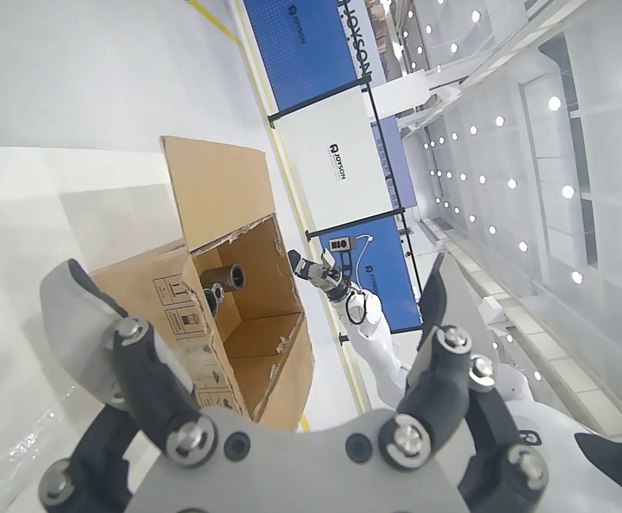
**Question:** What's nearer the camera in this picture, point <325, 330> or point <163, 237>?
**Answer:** Point <163, 237>

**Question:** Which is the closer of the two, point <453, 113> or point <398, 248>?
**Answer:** Point <398, 248>

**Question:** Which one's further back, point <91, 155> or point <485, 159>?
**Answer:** Point <485, 159>

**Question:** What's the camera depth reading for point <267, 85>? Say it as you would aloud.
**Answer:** Three hundred four centimetres

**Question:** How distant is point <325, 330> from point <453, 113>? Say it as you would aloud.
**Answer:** Six hundred thirty-four centimetres

